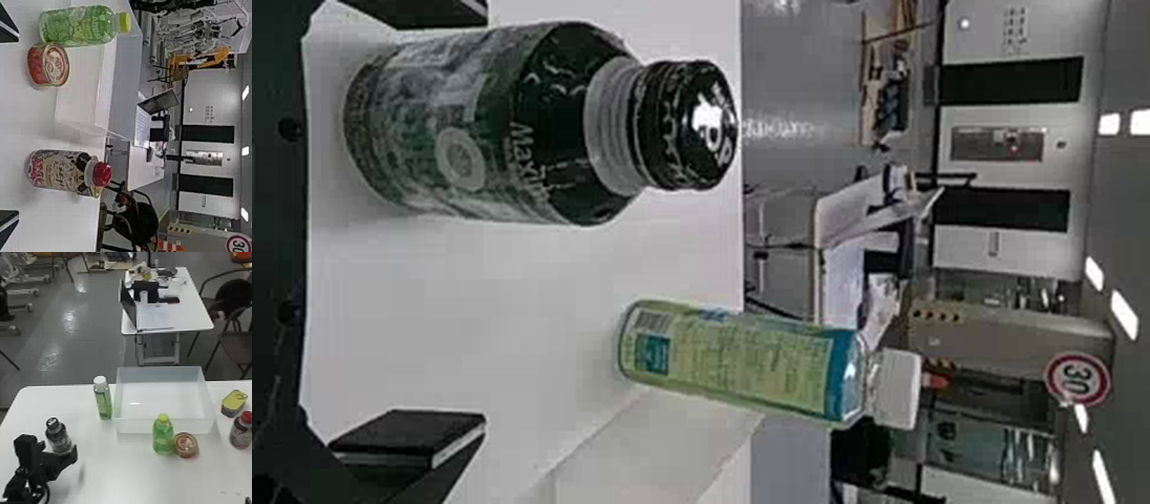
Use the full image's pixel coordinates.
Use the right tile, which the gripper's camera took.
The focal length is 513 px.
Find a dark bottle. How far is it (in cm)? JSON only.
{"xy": [485, 127], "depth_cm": 14.6}
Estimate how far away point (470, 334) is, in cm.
22.8
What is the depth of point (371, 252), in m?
0.188
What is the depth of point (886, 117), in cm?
497.7
